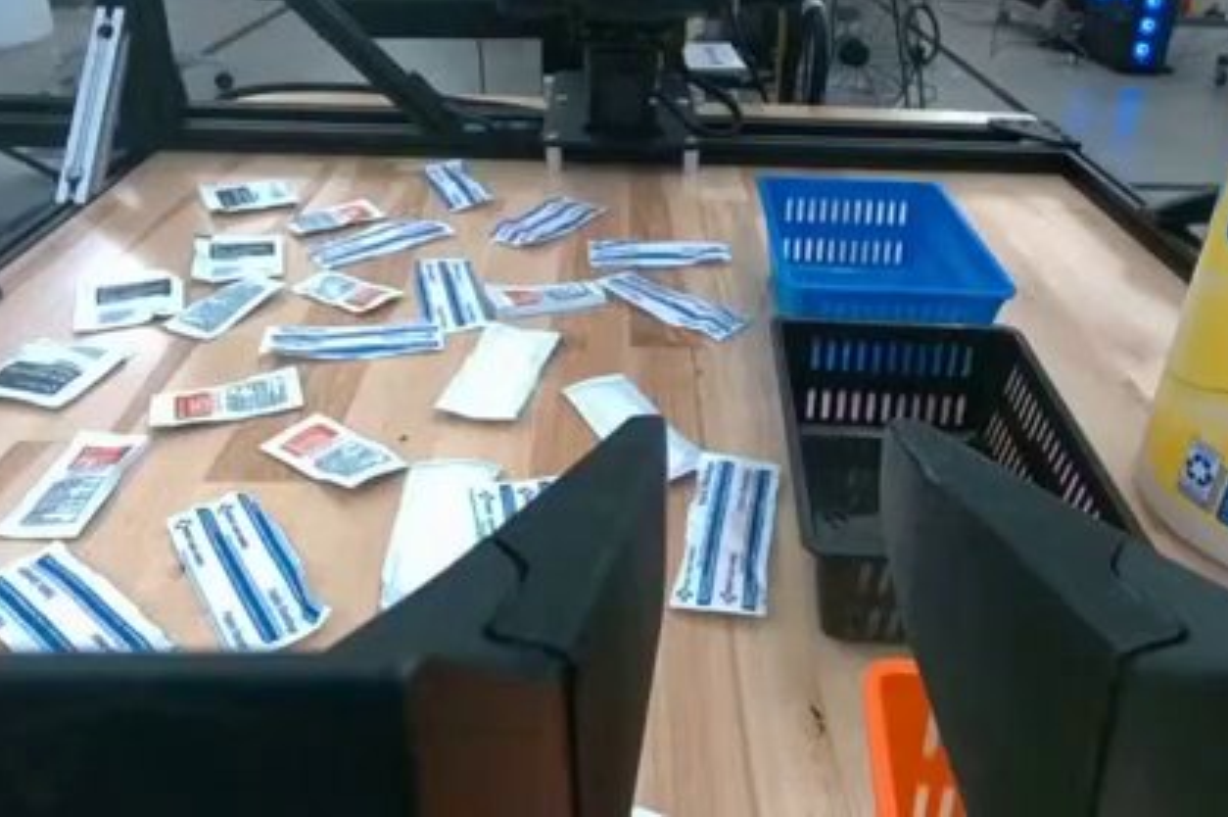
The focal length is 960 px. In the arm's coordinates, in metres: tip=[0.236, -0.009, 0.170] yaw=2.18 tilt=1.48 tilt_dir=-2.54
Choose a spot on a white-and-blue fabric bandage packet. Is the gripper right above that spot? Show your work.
White-and-blue fabric bandage packet: at (236, 553)
Going straight down, the gripper lands: below the image
Offset right in the image ≈ -0.165 m
Offset up in the image ≈ 0.182 m
Image right, in the arm's axes = (cos(yaw), sin(yaw)) = (cos(2.18), sin(2.18)) = (-0.572, 0.820)
Image up, in the arm's axes = (-sin(yaw), cos(yaw)) = (-0.820, -0.572)
Move = offset right × image right + offset up × image up = -0.165 × (-0.572, 0.820) + 0.182 × (-0.820, -0.572) = (-0.055, -0.239) m
Target = tip + move = (0.236, -0.009) + (-0.055, -0.239) = (0.181, -0.248) m
Length of the move = √((-0.055)² + (-0.239)²) = 0.245 m
Lined up (within 0.02 m)? 0.245 ≥ 0.02, so no
